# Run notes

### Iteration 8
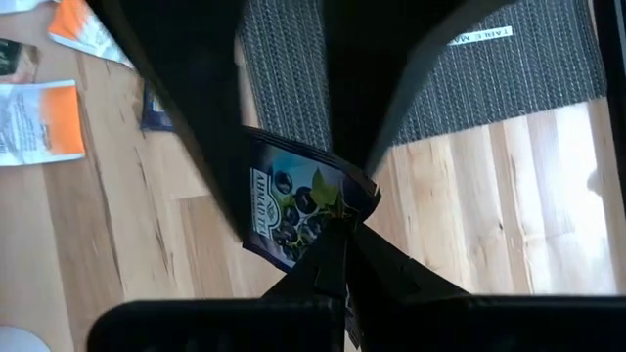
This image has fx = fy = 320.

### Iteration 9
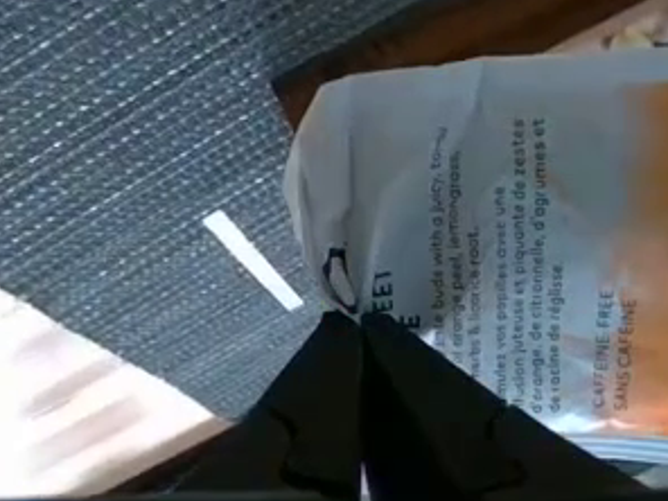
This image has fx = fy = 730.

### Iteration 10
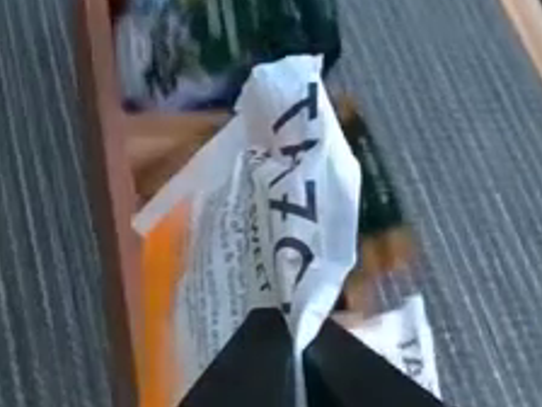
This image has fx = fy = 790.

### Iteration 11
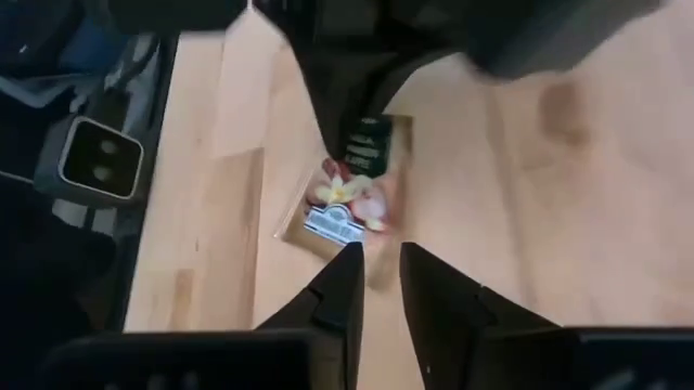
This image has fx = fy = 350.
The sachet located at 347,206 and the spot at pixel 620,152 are 11 cm apart.
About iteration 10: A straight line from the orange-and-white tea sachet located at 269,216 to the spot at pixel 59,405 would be 18 cm long.
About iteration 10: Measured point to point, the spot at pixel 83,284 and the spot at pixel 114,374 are 4 cm apart.
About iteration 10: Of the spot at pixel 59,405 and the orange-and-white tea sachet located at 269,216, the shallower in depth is the orange-and-white tea sachet located at 269,216.
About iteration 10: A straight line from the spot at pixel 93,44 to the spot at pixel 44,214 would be 7 cm long.
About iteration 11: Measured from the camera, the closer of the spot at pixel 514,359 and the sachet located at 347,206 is the spot at pixel 514,359.
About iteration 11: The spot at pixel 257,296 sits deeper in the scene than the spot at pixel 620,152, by 4 cm.
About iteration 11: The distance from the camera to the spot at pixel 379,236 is 16 cm.
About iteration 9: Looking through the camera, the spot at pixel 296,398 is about 8 cm away.
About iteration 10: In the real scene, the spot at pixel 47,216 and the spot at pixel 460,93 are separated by 20 cm, point to point.
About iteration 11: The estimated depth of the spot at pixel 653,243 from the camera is 12 cm.
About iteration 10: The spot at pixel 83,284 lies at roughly 29 cm from the camera.
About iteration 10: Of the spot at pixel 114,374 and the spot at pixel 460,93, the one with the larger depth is the spot at pixel 460,93.
